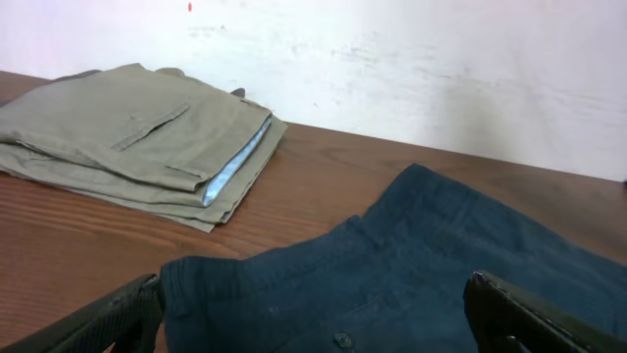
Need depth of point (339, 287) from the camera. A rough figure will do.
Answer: About 12 inches.
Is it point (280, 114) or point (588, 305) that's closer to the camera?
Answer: Point (588, 305) sits closer.
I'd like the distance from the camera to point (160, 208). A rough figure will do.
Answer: Looks like 13 inches.
